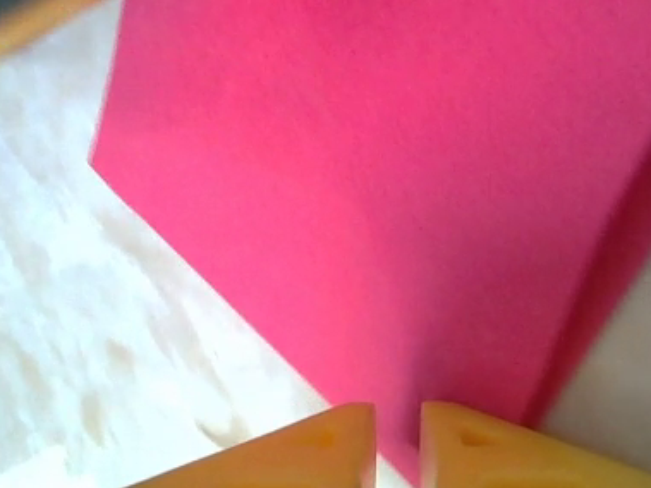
the paper seen at (483, 67) offset left or right of the jaws:
1 centimeter right
Image-frame vertical shift to point the gripper at the paper seen at (483, 67):
up
